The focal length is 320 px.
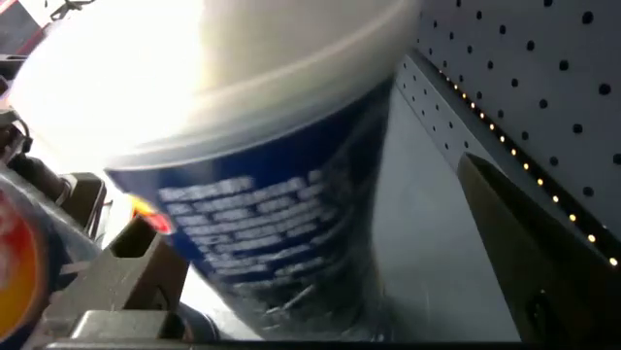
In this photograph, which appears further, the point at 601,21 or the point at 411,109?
the point at 411,109

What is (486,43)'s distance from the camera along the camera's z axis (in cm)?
22.4

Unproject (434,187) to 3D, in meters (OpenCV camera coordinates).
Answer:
(0.107, 0.011, 0.273)

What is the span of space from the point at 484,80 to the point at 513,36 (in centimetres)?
3.9

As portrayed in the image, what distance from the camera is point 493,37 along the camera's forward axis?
0.711ft

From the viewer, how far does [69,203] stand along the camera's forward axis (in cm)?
48.2

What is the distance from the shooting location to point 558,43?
17.2 cm

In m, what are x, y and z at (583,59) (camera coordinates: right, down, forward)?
(0.139, -0.058, 0.160)

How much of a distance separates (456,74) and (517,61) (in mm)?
65

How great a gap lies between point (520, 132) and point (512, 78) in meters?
0.036

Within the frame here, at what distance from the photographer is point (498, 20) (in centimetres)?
20.9

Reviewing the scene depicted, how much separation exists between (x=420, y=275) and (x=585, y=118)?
136 millimetres

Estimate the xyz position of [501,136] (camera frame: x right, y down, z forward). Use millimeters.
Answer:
(139, -27, 230)

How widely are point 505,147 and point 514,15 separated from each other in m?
0.087

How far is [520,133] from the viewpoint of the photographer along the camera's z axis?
0.212 m

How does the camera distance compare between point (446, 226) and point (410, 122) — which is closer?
point (446, 226)

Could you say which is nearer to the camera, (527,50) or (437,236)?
(527,50)

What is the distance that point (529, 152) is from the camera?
8.19 inches

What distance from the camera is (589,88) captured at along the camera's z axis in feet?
0.527

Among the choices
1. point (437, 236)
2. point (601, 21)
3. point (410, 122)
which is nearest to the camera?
point (601, 21)

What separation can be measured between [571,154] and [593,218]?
3.7cm

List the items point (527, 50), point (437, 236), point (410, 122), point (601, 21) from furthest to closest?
point (410, 122)
point (437, 236)
point (527, 50)
point (601, 21)

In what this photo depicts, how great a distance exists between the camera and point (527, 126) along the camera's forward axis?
205 millimetres
